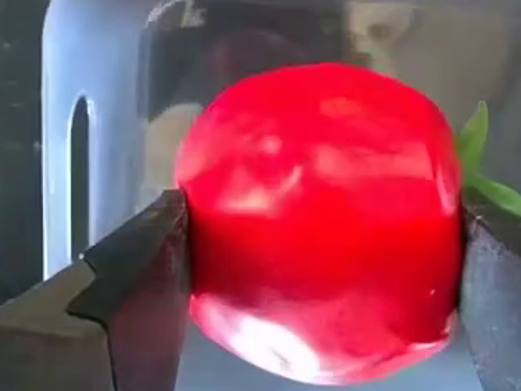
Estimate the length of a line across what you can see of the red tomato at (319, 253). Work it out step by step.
Actual size ≈ 6.0 cm
Edge pixels: (315, 65), (322, 383)
Apparent size = sqrt((322 - 315)^2 + (383 - 65)^2) = 318 px
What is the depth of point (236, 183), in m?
0.094
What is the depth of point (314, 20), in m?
0.205
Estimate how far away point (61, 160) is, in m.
0.211
